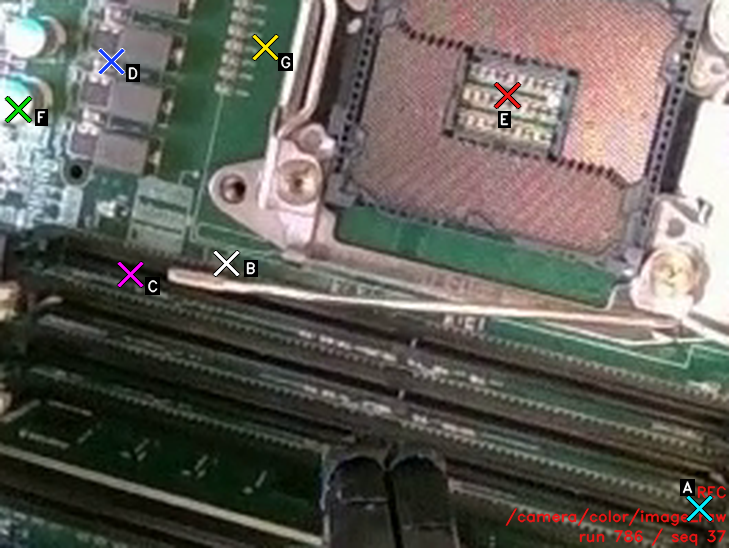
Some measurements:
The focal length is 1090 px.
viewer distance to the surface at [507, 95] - 20.0 centimeters
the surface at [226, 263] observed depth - 21.0 centimeters
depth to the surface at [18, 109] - 20.2 centimeters
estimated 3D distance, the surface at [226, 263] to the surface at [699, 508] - 9.8 centimeters
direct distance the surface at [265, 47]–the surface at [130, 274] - 5.1 centimeters
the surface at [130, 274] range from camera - 20.9 centimeters
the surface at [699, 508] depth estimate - 20.3 centimeters
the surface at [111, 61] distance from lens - 20.6 centimeters
